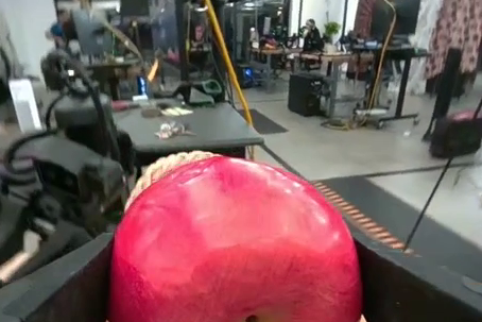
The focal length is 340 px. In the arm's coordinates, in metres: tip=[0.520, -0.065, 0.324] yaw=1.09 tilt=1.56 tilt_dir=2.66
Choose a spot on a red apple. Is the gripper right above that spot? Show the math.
Red apple: at (235, 252)
Where the gripper would land: (236, 245)
Error right in the picture ≈ -0.002 m
Error up in the picture ≈ -0.026 m
Picture right, in the arm's axes = (cos(yaw), sin(yaw)) = (cos(1.09), sin(1.09)) = (0.462, 0.887)
Picture up, in the arm's axes = (-sin(yaw), cos(yaw)) = (-0.887, 0.462)
Move = error right * picture right + error up * picture up = -0.002 * (0.462, 0.887) + (-0.026) * (-0.887, 0.462) = (0.022, -0.014) m
Target = tip + move = (0.520, -0.065) + (0.022, -0.014) = (0.542, -0.079) m
Length of the move = sqrt(0.022^2 + (-0.014)^2) = 0.026 m
Lined up (within 0.02 m)? 0.026 >= 0.02, so no
